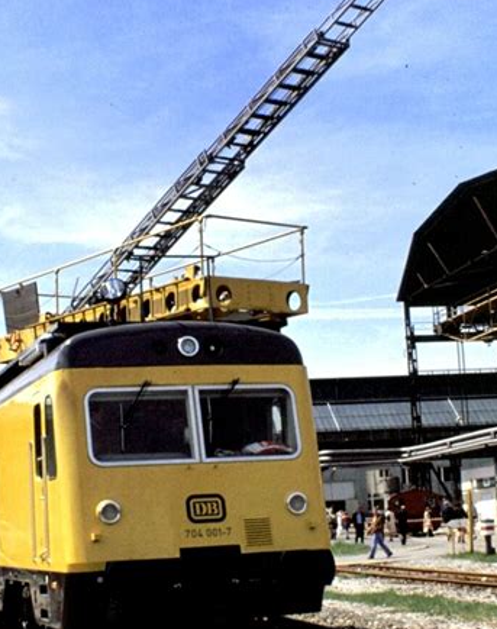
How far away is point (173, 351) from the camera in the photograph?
34.6 ft

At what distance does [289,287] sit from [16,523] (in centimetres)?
500

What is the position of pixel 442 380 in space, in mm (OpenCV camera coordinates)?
(10694, 3630, 66197)

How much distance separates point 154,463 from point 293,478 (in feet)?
4.26

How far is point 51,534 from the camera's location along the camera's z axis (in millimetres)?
10214

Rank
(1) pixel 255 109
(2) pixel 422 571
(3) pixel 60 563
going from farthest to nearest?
(1) pixel 255 109, (2) pixel 422 571, (3) pixel 60 563

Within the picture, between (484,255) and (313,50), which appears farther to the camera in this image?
(484,255)

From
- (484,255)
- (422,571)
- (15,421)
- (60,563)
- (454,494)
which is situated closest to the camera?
(60,563)

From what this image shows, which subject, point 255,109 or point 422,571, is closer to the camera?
point 422,571

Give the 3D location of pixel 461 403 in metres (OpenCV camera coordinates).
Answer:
(11.60, 4.85, 65.49)

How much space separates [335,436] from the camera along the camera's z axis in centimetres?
6182

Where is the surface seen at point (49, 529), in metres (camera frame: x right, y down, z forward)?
(-1.71, 1.85, 10.27)

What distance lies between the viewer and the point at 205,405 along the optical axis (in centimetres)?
1053

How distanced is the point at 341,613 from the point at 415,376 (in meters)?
37.2

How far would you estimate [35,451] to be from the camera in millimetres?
10840

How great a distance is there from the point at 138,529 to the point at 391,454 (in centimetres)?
3162

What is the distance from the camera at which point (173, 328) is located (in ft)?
35.0

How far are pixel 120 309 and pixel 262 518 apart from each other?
6.87 meters

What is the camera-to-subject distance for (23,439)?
1126cm

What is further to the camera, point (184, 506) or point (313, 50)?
point (313, 50)

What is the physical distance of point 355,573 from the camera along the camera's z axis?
81.5ft

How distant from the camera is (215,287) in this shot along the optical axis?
14538 millimetres

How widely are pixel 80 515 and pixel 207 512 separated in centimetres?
111
